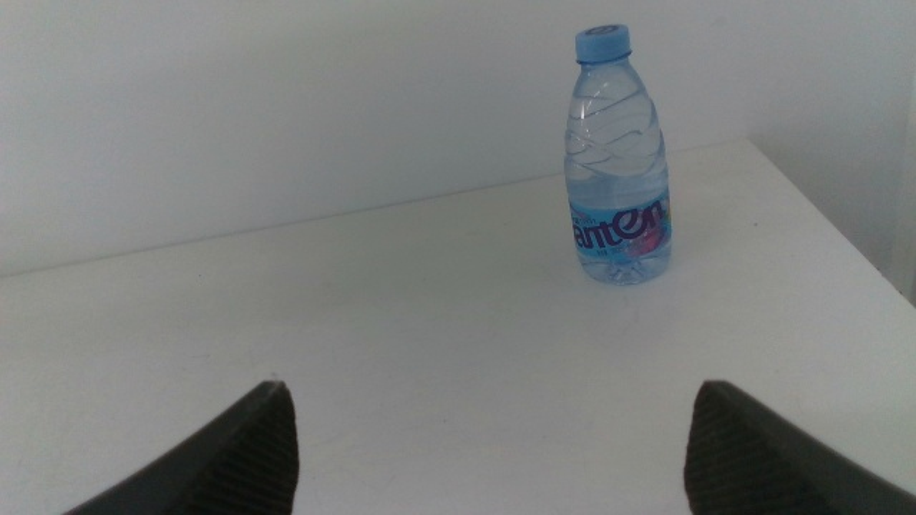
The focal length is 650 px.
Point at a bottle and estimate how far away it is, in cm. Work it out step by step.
Location: (616, 166)
Edges: (566, 162), (663, 148)
Apparent size = sqrt((663 - 566)**2 + (162 - 148)**2) = 98 px
Physical size ~ 6.0 cm
Distance from the camera = focal length * physical size / apparent size = 650 * 6.0 / 98 = 39.8 cm
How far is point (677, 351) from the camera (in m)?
0.37
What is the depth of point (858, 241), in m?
0.65
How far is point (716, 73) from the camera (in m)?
0.57
